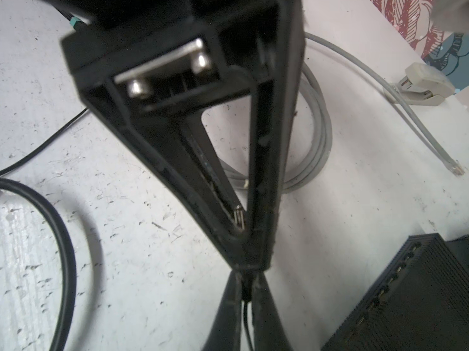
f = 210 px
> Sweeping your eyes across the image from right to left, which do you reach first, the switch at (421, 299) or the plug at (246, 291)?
the switch
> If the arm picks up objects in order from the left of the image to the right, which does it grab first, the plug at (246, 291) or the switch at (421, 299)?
the plug
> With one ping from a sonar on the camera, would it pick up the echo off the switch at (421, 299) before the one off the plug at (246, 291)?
no
